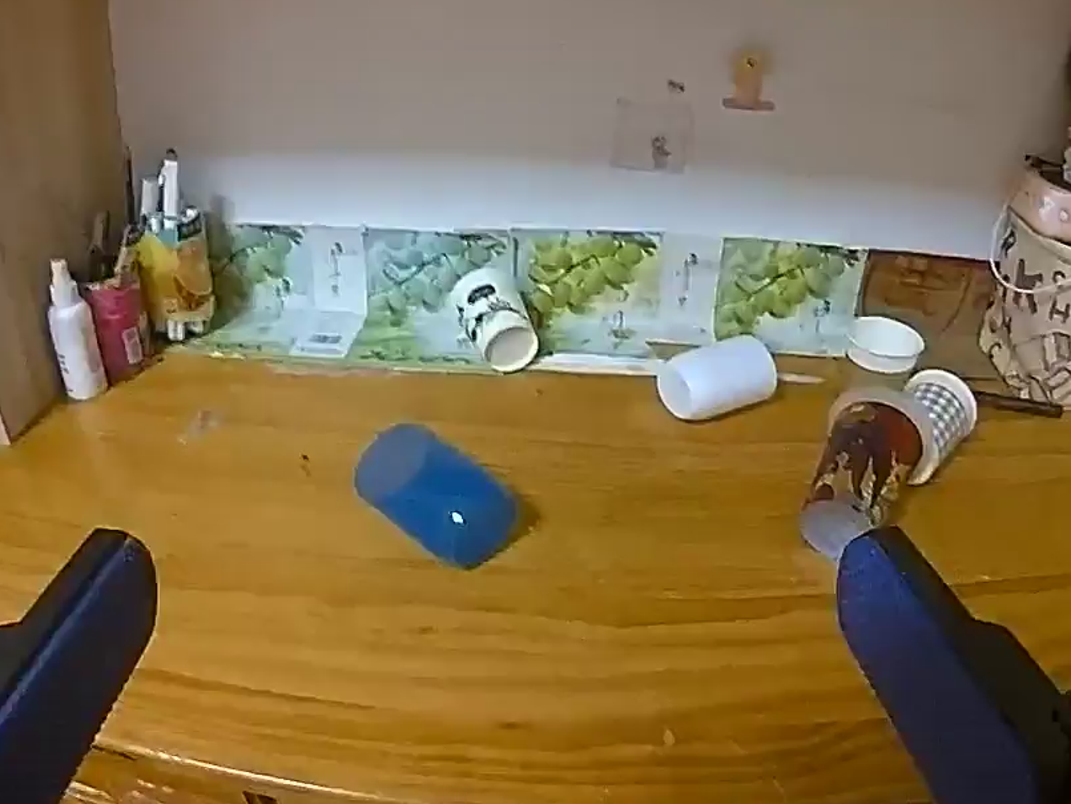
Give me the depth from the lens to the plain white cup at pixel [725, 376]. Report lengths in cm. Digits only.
67.6
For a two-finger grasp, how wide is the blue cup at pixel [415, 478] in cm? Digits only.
6.9
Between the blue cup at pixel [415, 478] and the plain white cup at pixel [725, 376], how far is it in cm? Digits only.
29.0
